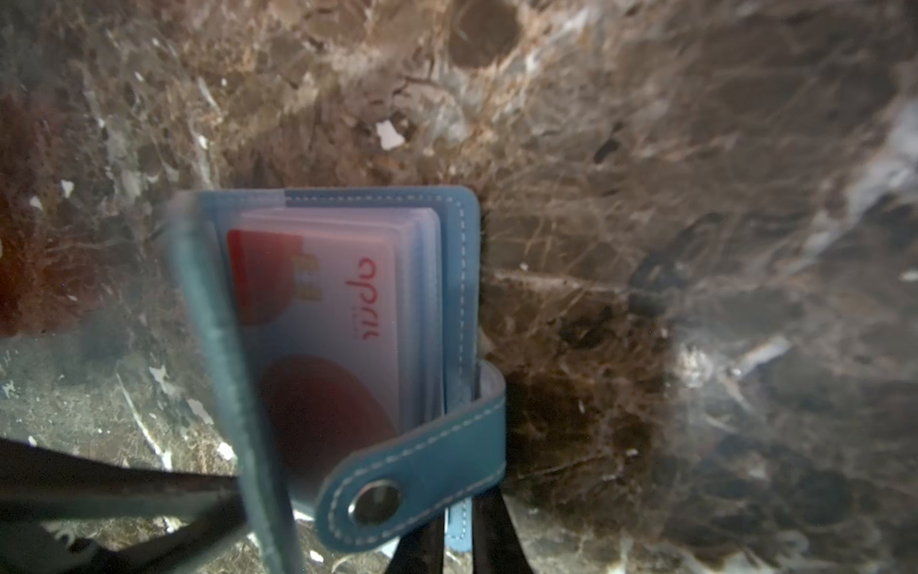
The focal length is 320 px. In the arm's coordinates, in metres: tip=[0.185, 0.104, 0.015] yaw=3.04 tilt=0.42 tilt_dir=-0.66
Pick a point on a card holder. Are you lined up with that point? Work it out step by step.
Card holder: pixel (464, 259)
Where the gripper would land: (459, 465)
Offset right in the image ≈ 0.003 m
Offset up in the image ≈ 0.062 m
Image right, in the arm's axes = (cos(yaw), sin(yaw)) = (cos(3.04), sin(3.04)) = (-0.995, 0.101)
Image up, in the arm's axes = (-sin(yaw), cos(yaw)) = (-0.101, -0.995)
Move = offset right · image right + offset up · image up = 0.003 · (-0.995, 0.101) + 0.062 · (-0.101, -0.995) = (-0.009, -0.061) m
Goal = tip + move = (0.185, 0.104) + (-0.009, -0.061) = (0.176, 0.043) m
Length of the move = √((-0.009)² + (-0.061)²) = 0.062 m
Lined up (within 0.02 m)? 0.062 ≥ 0.02, so no
